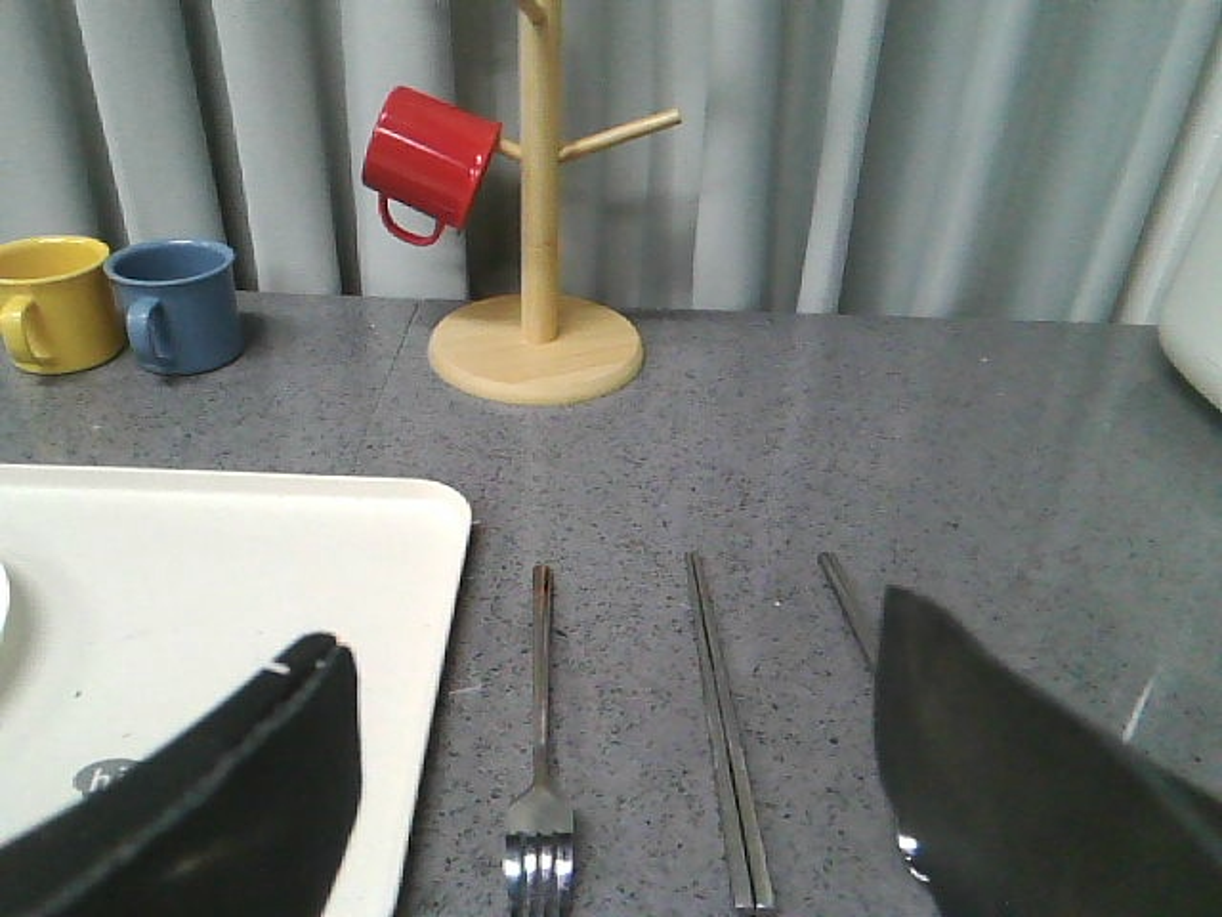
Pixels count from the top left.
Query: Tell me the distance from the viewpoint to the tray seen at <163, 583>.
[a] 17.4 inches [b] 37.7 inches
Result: a
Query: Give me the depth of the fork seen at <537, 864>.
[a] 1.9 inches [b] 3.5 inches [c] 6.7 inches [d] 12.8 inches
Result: d
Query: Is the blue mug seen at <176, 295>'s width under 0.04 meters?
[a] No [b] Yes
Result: a
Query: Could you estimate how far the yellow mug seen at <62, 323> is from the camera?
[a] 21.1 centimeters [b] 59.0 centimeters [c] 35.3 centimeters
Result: b
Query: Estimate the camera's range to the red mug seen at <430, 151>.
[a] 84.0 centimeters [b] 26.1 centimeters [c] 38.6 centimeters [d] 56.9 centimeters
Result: d
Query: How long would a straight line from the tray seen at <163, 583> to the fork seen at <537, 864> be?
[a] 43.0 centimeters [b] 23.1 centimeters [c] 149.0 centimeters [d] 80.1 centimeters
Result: b
